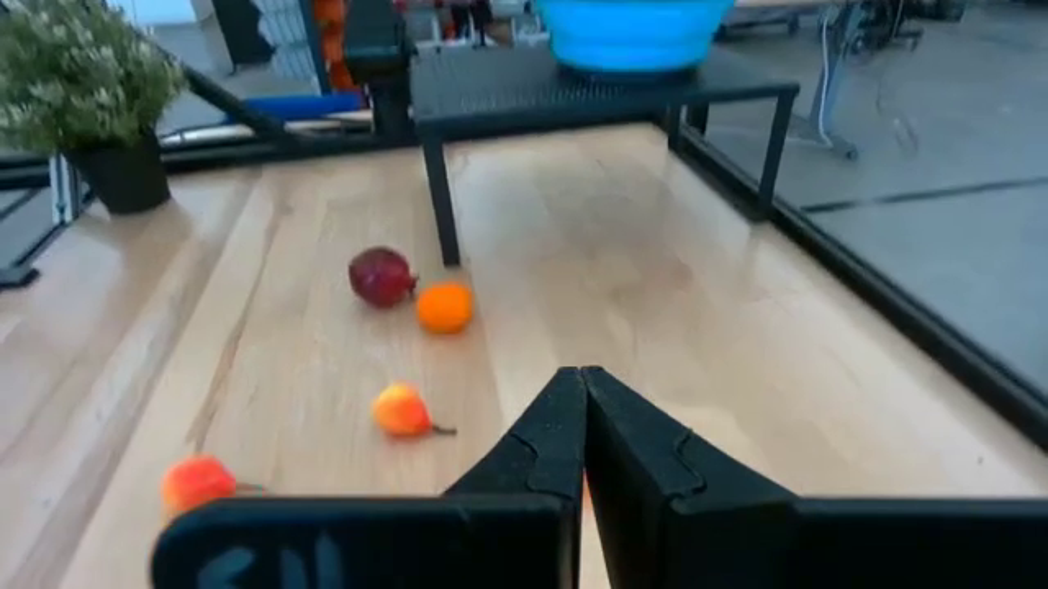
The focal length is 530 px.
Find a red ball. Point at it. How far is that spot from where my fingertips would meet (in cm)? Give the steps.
Where the fingertips would meet: pixel (577, 387), depth ≈ 10.9 cm
Red ball: pixel (382, 274), depth ≈ 41.6 cm
Ahead = object depth − fingertip depth = 41.6 − 10.9 = 30.7 cm
Right of the fingertips ≈ -12.3 cm
Down from the fingertips ≈ -3.7 cm
Total distance = √(ahead² + right² + down²) = √(30.7² + (-12.3)² + (-3.7)²) = 33.3 cm
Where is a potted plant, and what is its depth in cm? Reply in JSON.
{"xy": [90, 90], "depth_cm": 48.5}
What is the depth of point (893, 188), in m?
2.425
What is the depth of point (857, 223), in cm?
218.2
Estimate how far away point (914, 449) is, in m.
0.308
